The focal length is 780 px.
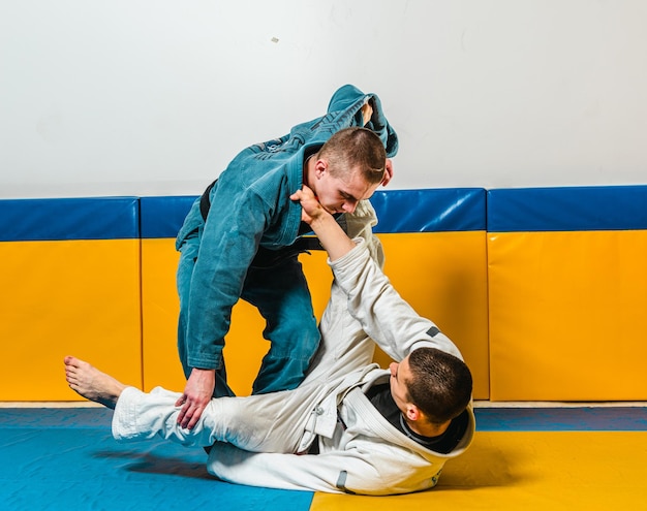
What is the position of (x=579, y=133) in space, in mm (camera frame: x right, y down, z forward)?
(1094, -522, 3324)

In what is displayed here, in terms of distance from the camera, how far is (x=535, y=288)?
3166mm

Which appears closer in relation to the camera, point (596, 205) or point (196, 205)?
point (196, 205)

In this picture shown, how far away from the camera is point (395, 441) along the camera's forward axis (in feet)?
6.82

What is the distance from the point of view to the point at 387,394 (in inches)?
87.8

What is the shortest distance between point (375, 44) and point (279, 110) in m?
0.50

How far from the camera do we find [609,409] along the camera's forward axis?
307 cm

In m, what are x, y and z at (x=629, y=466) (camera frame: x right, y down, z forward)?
(0.92, 0.63, 2.32)

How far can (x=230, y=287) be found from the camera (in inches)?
83.9

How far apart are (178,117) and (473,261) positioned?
1.44 meters

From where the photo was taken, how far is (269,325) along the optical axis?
2533 millimetres

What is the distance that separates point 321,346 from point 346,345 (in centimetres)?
10

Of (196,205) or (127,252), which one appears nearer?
(196,205)

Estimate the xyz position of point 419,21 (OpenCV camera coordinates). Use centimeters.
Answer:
(41, -101, 334)

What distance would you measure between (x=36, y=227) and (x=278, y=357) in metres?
1.46

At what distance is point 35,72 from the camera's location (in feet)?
11.6

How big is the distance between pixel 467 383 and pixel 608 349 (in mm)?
1398

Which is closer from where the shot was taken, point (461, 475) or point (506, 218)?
point (461, 475)

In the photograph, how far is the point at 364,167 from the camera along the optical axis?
6.77 feet

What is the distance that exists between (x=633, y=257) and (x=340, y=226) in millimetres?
1405

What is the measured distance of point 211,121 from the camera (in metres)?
3.44
